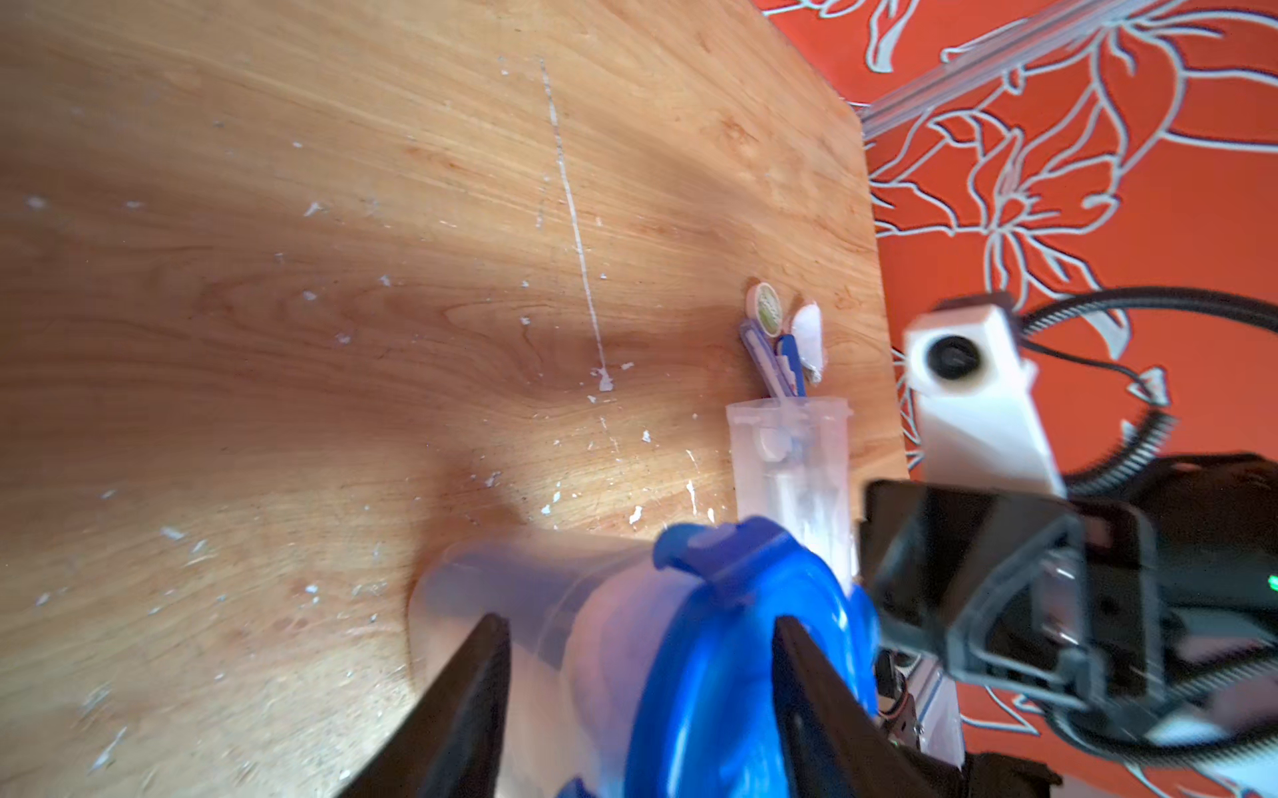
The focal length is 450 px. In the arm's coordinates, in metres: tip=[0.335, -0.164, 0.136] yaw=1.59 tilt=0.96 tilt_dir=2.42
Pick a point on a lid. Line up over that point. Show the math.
Lid: pixel (703, 741)
Spot straight below the gripper: (645, 639)
Offset right in the image ≈ 0.001 m
Offset up in the image ≈ -0.013 m
Image right, in the arm's axes = (cos(yaw), sin(yaw)) = (cos(1.59), sin(1.59)) = (-0.019, 1.000)
Image up, in the arm's axes = (-sin(yaw), cos(yaw)) = (-1.000, -0.019)
Move = offset right * image right + offset up * image up = 0.001 * (-0.019, 1.000) + (-0.013) * (-1.000, -0.019) = (0.013, 0.001) m
Target = tip + move = (0.335, -0.164) + (0.013, 0.001) = (0.348, -0.163) m
Distance to move = sqrt(0.013^2 + 0.001^2) = 0.013 m
Already lined up (within 0.02 m)? 0.013 < 0.02, so yes
